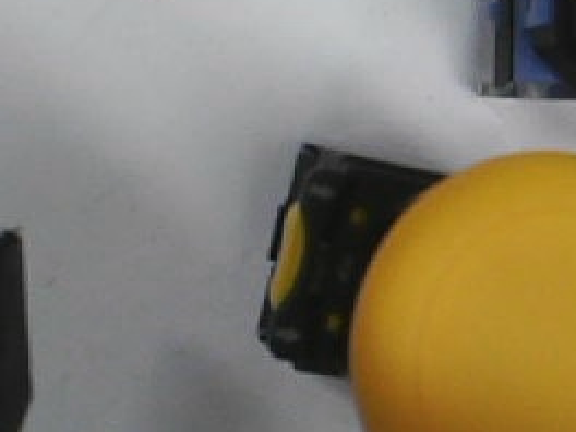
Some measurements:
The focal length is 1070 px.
The point at (73, 121) lies at roughly 169 millimeters from the camera.
As for the point at (367, 378) and the point at (212, 195), the farther away is the point at (212, 195).
The distance from the camera to the point at (70, 306) is 172 millimeters.
Of the point at (555, 260) and the point at (474, 138), the one nearer the lens is the point at (555, 260).
